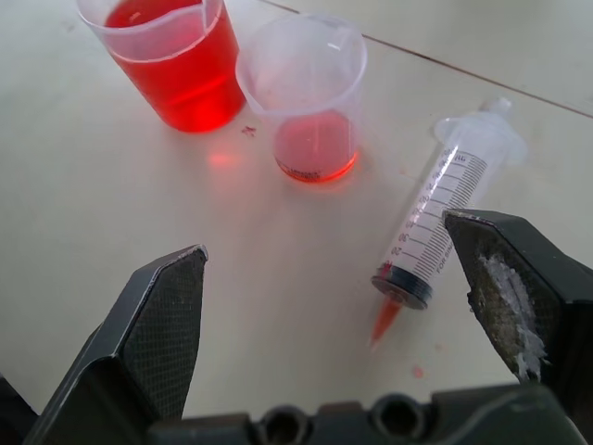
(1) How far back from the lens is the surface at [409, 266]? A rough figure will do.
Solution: 20cm
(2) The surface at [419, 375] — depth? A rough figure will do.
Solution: 20cm
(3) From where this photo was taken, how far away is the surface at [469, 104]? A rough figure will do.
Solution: 26cm
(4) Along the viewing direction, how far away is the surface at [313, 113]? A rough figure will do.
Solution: 20cm
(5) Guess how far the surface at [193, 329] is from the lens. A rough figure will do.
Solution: 9cm
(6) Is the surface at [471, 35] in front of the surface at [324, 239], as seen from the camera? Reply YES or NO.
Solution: NO
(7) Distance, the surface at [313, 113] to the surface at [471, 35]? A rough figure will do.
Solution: 19cm
